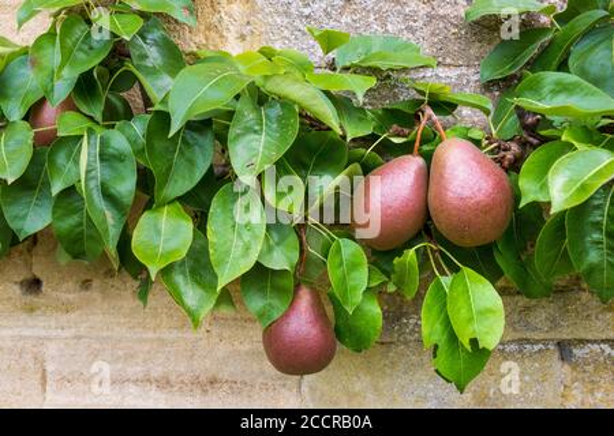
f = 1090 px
Input: Work out how long the green leaf at <108, 184> is. Answer in inches. No need to be exact. Reply in plain English.
Output: It's 4 in long.
Input: Quick one: is the small unripe pear at <468, 195> under 1 in wide? Yes or no?
Output: No
Input: how wide the cluster of pears is? Answer in inches. No need to be exact. Reply in plain English.
Output: Probably around 4 in.
Input: How far is the small unripe pear at <468, 195> to the cluster of pears at <437, 195>? Answer in inches. No need to be exact. Reply in plain English.
Output: Straight line: 1 in.
